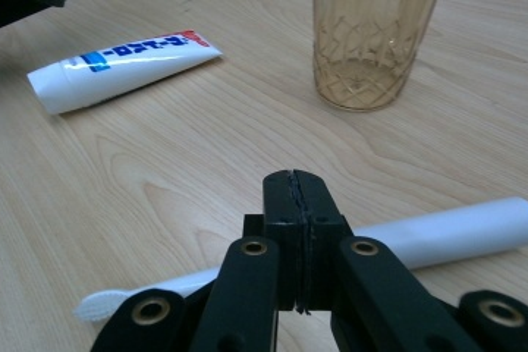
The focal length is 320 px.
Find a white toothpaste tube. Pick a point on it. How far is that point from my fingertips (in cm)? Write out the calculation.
Where the fingertips would meet: pixel (288, 194), depth: about 11.2 cm
White toothpaste tube: pixel (88, 78), depth: about 25.2 cm
Forward = object depth - fingertip depth = 25.2 - 11.2 = 14.0 cm
Right of the fingertips: about -14.7 cm
Down from the fingertips: about -8.4 cm
Distance = sqrt(forward^2 + right^2 + down^2) = sqrt(14.0^2 + (-14.7)^2 + (-8.4)^2) = 22.0 cm
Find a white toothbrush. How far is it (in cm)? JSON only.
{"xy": [100, 304], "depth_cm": 16.7}
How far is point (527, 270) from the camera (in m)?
0.161
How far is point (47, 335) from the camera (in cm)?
16.4
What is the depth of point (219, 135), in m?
0.240
